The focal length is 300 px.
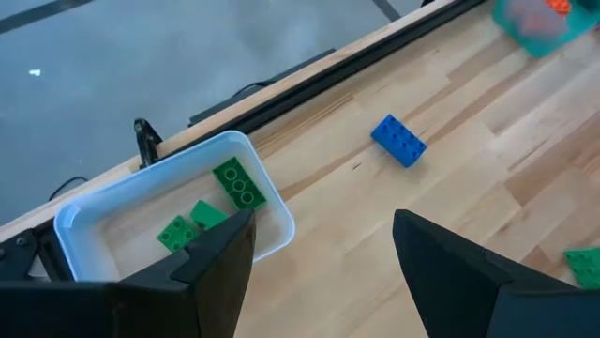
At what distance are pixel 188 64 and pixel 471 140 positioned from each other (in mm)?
1277

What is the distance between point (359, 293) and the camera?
33.8 cm

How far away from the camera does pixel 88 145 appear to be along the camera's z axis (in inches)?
47.27

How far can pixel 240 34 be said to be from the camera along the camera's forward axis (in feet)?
4.717

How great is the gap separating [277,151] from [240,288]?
295 millimetres

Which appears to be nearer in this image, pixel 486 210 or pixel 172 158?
pixel 172 158

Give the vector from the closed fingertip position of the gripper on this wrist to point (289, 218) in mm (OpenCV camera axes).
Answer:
(-23, 26, 189)

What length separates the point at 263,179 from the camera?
314 mm

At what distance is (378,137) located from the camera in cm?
39.2

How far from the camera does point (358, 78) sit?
42.5 centimetres

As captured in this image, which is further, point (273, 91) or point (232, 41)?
point (232, 41)

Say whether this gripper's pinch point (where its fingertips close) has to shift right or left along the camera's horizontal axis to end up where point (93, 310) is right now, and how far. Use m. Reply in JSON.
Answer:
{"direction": "left", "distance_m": 0.035}

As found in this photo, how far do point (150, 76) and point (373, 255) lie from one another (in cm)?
132.8

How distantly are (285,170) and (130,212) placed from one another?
17.9cm

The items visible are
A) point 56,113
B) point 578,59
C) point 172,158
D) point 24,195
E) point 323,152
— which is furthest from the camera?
point 56,113

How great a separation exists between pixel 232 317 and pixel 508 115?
49.7 centimetres

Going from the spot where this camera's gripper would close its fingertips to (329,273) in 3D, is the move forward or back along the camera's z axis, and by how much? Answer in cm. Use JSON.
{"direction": "forward", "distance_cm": 23.1}

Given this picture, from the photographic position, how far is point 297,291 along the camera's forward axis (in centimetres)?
33.0

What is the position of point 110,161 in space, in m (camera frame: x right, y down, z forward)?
(-0.756, -0.039, 1.187)

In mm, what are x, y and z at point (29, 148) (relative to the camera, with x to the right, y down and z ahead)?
(-1065, -90, 1174)

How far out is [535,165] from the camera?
1.376 feet

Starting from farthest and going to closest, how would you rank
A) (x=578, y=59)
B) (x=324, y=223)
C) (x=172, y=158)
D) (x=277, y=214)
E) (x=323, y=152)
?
(x=578, y=59)
(x=323, y=152)
(x=324, y=223)
(x=277, y=214)
(x=172, y=158)

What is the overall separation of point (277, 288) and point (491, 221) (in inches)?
11.09

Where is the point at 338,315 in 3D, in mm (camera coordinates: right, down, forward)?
(40, 156, 328)

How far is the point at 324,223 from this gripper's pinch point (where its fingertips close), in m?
0.251

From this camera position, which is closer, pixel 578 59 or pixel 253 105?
pixel 253 105

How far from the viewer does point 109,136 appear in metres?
1.220
